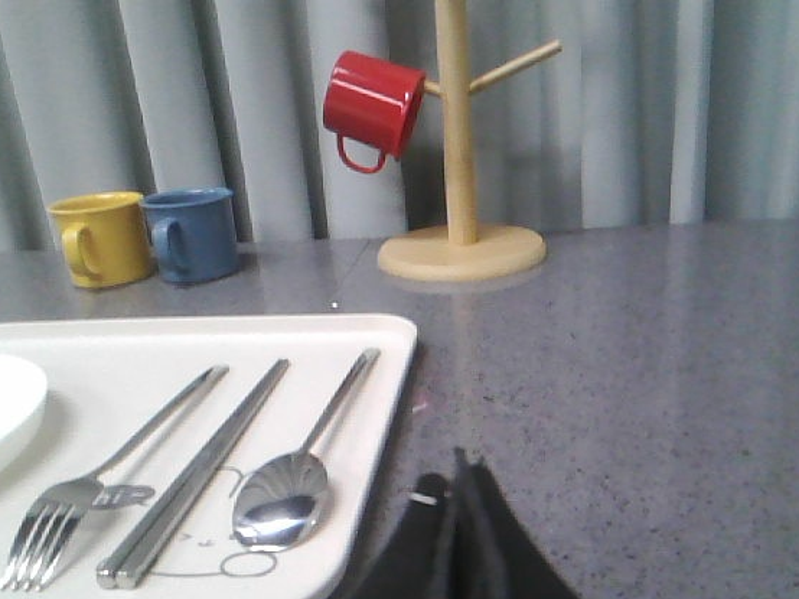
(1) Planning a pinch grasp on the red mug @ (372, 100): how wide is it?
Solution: 7.2 cm.
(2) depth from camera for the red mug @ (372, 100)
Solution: 56.1 cm.
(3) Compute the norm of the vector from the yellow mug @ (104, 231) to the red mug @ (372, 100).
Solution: 24.7 cm.
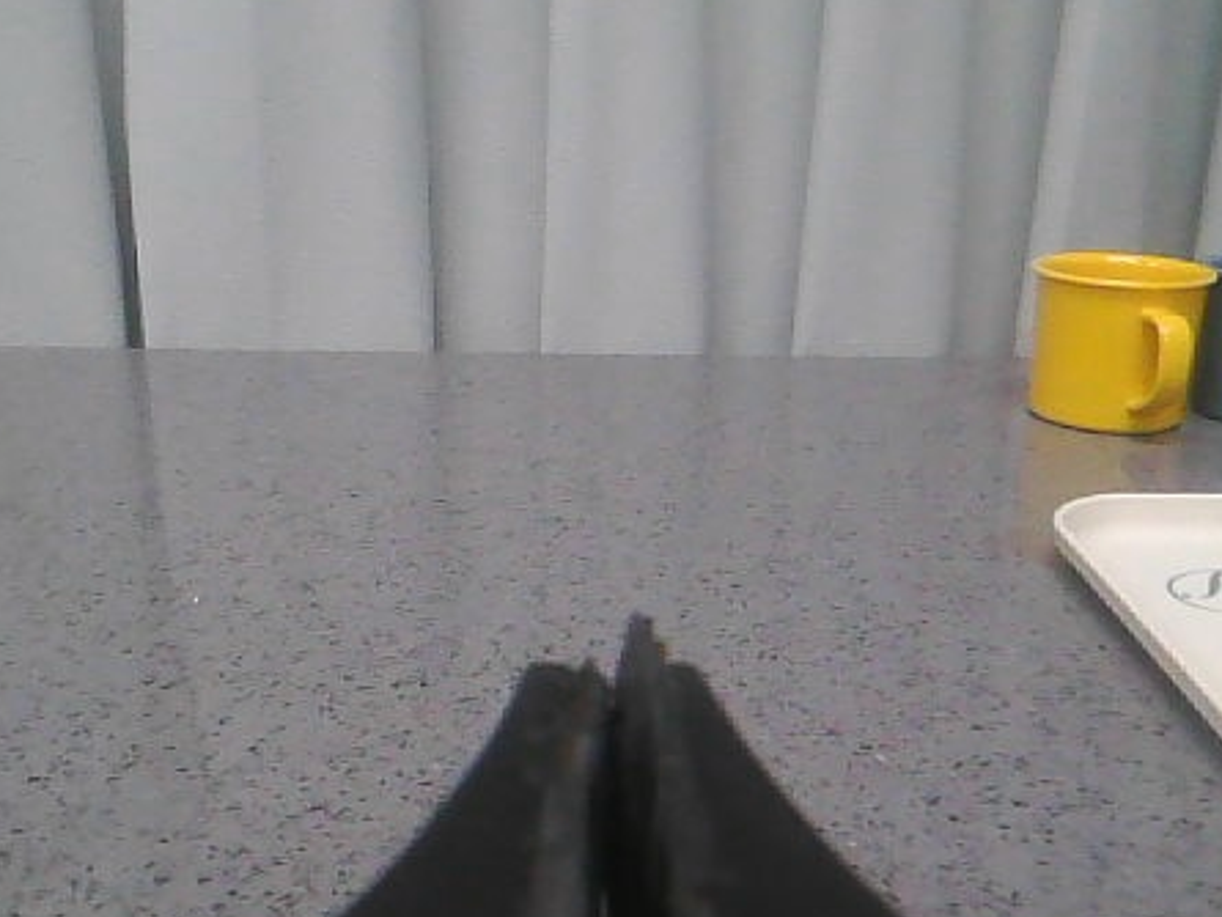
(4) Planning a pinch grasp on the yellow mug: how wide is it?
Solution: 6.8 cm.
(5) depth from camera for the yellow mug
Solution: 57.2 cm.
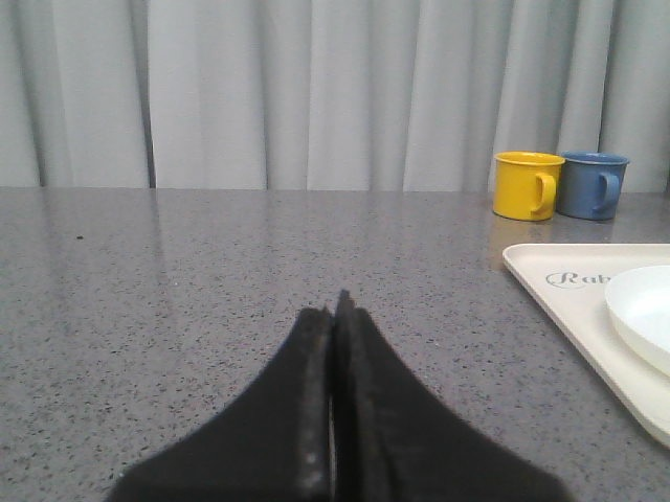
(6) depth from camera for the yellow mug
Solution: 57.2 cm.
